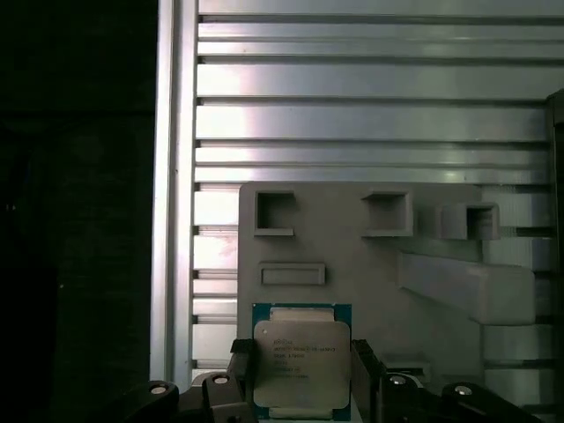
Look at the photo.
nearer the camera? the cpu at (301, 357) or the grey fixture at (379, 265)
Answer in a sentence. -> The cpu is in front.
Any idea how far the grey fixture at (379, 265) is from the spot at pixel (220, 152)? (in cm) Answer in a sentence. -> It comes to 17.6 cm.
What distance is the spot at pixel (293, 196) from the camera at? (in cm) Answer in a sentence. -> I'd estimate 31.2 cm.
Are the camera and the spot at pixel (379, 389) more than 7 cm apart? (yes/no) -> Yes.
The spot at pixel (118, 158) is how far from the camera? (in cm) Tell me briefly. -> Looks like 116.2 cm.
